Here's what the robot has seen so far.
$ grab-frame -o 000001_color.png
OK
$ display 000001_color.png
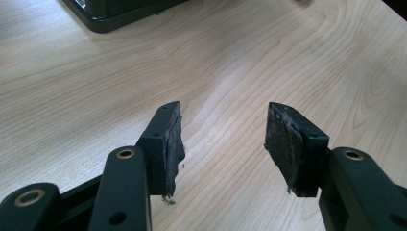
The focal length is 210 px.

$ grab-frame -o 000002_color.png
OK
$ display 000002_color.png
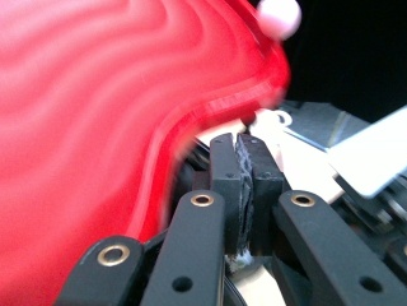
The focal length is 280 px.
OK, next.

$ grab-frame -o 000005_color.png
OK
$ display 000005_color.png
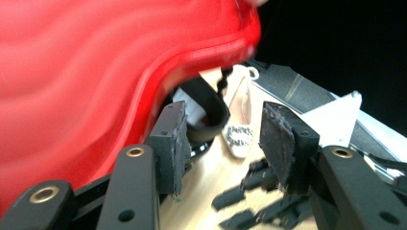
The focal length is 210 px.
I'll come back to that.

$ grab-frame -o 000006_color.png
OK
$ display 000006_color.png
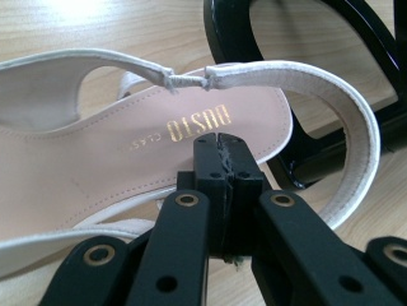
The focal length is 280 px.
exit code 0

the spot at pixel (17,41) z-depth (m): 0.155
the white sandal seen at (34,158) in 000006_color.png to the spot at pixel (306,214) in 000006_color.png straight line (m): 0.124
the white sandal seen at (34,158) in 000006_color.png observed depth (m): 0.129
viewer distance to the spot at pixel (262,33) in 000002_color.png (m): 0.218
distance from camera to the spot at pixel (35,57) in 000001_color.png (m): 0.154
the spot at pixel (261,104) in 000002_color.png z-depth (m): 0.179
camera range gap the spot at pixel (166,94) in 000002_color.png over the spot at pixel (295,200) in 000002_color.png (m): 0.107
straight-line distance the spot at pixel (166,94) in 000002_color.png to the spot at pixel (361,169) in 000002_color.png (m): 0.163
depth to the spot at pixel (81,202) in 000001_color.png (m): 0.065
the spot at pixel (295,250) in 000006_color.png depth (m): 0.058
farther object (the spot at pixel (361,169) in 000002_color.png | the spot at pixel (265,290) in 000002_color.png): spot at pixel (265,290) in 000002_color.png
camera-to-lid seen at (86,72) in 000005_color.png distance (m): 0.142
